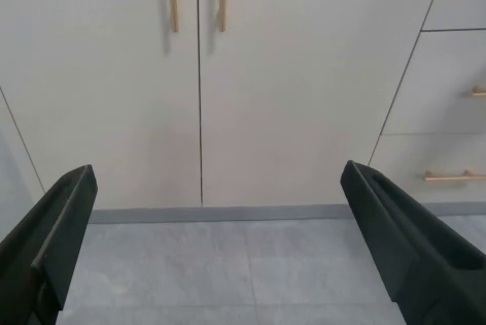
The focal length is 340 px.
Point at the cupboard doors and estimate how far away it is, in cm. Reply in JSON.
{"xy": [280, 93], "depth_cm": 68.8}
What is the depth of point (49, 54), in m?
0.621
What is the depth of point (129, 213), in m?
0.992
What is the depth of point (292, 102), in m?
0.702
